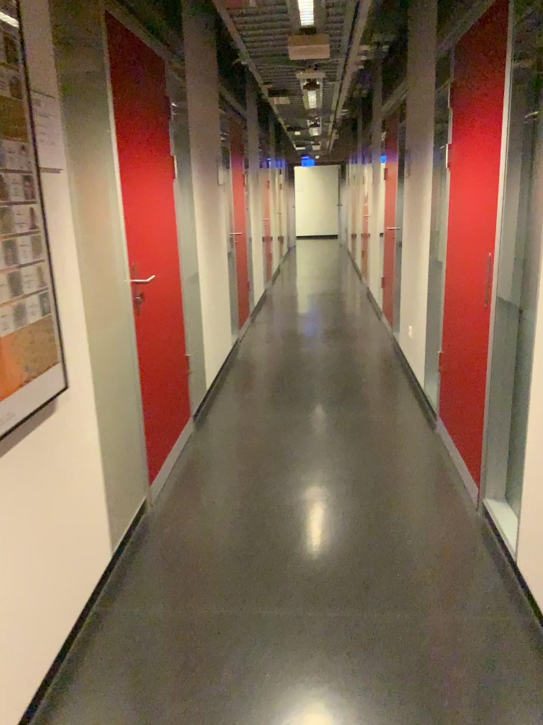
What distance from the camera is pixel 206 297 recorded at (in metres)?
4.25

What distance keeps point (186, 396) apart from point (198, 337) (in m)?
0.48

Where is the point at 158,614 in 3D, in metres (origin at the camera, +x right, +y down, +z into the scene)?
(-0.39, 0.91, 2.10)

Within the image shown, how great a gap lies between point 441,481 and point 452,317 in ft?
2.82

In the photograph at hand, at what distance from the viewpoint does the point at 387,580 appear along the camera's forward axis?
2236 millimetres

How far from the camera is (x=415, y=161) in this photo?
169 inches

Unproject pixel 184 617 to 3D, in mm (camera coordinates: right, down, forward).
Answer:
(-299, 906, 2082)

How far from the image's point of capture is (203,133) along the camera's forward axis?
4133 mm

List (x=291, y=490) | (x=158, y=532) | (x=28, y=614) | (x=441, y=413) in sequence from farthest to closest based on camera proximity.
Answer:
(x=441, y=413) > (x=291, y=490) > (x=158, y=532) > (x=28, y=614)

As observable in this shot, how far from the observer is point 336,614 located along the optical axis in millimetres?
2068

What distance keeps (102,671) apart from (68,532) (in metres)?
0.43

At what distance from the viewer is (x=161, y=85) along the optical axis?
9.73ft

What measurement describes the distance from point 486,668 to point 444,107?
9.52ft

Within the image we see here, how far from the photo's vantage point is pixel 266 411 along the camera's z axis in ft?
13.3

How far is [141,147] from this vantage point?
9.14 ft

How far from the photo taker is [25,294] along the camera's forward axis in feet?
5.22

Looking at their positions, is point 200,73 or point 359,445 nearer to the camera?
point 359,445

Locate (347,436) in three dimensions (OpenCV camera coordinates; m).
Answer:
(0.46, 0.48, 3.58)

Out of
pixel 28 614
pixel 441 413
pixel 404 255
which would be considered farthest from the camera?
pixel 404 255

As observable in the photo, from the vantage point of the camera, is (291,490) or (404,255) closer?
(291,490)

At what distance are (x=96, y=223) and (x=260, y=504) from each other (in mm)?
1458

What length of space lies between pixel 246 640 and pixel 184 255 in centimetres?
243
